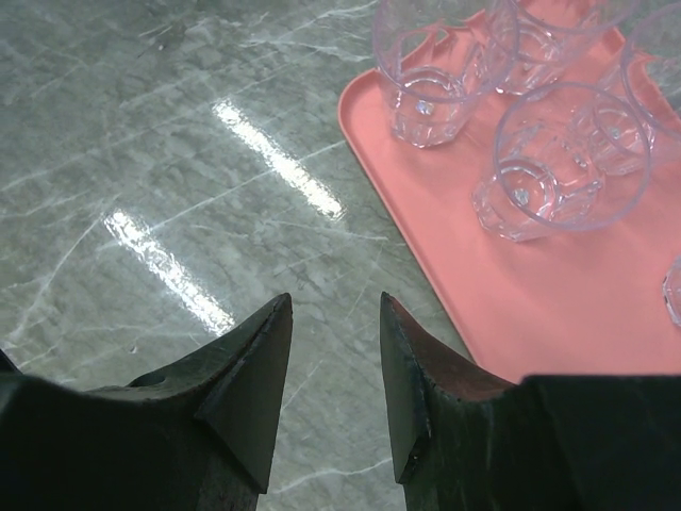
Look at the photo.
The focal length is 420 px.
The distance between the lens and the point at <577, 50> is 32.3 centimetres.
The distance between the lens and the pink tray at <511, 309> is 30.0 centimetres.
The distance between the lens and the point at <400, 264> is 31.1 centimetres.
The distance between the lens and the point at <642, 191> is 30.7 centimetres.
The distance between the lens and the point at <397, 165> is 31.8 centimetres.
The distance between the lens and the point at <82, 228> is 32.7 centimetres.
The point at <138, 181> is at a depth of 33.0 centimetres.
Relative to the camera, the point at <294, 417> sits at a depth of 30.0 centimetres.
